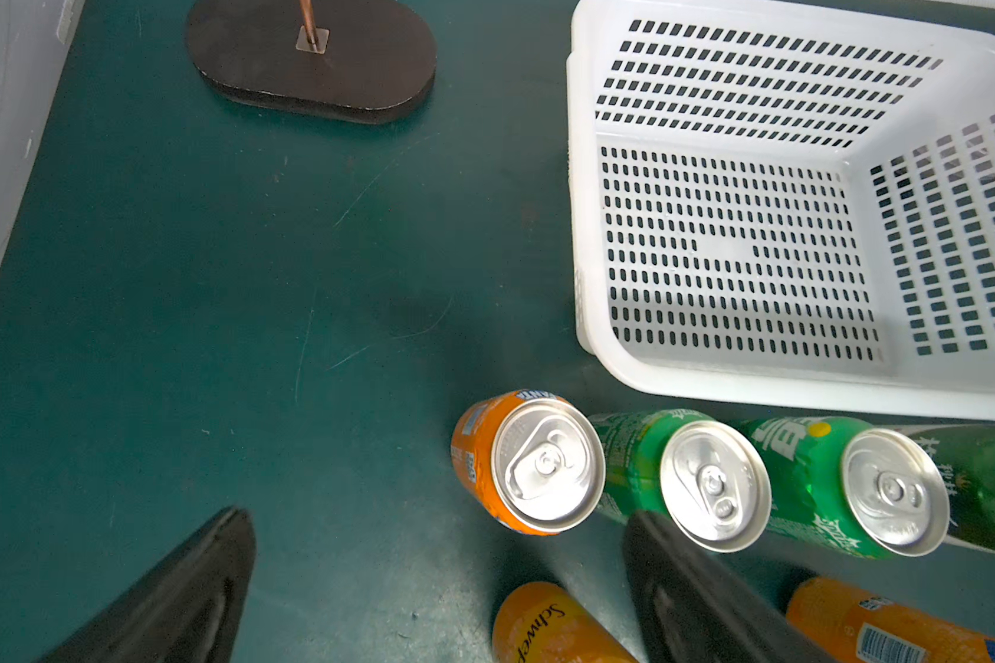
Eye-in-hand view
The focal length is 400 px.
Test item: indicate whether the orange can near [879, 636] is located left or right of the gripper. right
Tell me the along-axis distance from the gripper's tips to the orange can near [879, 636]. 5.9 centimetres
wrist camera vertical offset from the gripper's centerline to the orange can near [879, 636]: down 16.7 centimetres
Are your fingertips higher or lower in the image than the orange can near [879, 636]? higher
